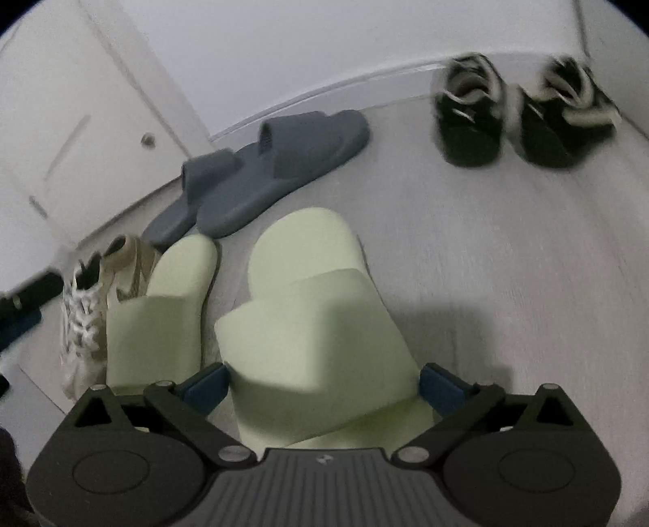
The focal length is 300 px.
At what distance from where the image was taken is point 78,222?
2.430 feet

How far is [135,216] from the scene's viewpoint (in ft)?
2.243

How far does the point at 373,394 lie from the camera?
0.373ft

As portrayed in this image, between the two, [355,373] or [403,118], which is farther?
[403,118]

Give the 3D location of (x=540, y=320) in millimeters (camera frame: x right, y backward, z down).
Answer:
(146, -166, 20)

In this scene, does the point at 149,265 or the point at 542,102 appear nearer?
the point at 542,102

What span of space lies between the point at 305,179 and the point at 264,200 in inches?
2.20

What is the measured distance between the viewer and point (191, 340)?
0.265 meters

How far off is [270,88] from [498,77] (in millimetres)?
369

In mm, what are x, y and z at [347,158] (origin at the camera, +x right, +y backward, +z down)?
(28, -359, -170)

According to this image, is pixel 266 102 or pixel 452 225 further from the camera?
pixel 266 102

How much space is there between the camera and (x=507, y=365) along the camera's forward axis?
0.530 ft

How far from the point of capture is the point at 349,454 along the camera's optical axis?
0.056 m

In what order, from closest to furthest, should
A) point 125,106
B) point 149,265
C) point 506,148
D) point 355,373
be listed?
1. point 355,373
2. point 506,148
3. point 149,265
4. point 125,106

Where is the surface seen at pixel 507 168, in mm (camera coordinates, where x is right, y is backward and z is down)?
(188, -253, -128)

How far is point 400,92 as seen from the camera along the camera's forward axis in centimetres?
39.2

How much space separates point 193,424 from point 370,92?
498 millimetres

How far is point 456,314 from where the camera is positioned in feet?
0.646

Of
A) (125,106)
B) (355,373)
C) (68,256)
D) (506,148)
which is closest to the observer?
(355,373)

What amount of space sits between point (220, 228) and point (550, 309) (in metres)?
0.354

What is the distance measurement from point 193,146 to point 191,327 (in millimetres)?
440

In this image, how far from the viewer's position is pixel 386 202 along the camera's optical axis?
0.963 feet

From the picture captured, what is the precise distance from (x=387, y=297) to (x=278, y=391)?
13.7 centimetres
